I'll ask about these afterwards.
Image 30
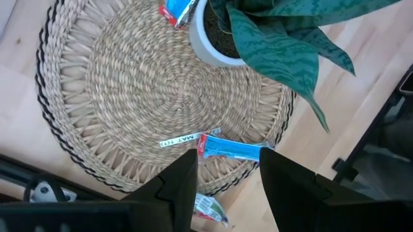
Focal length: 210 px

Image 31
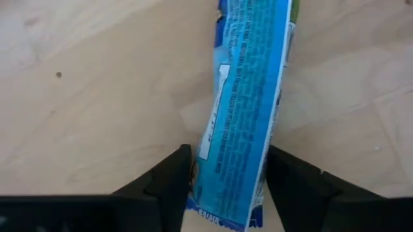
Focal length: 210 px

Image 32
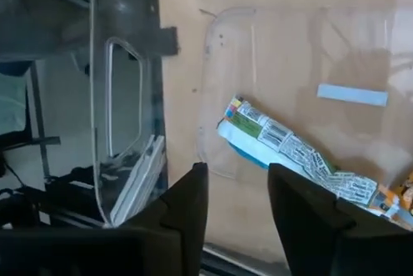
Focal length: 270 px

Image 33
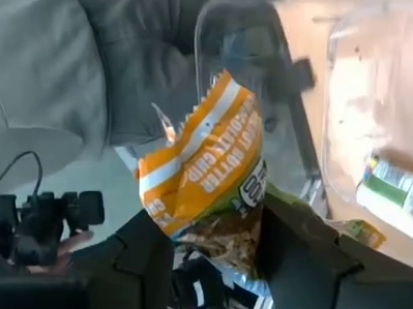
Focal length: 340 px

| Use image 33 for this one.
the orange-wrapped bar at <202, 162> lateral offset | left by 0.2 inches |
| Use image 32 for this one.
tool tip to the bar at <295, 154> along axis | 3.4 inches |
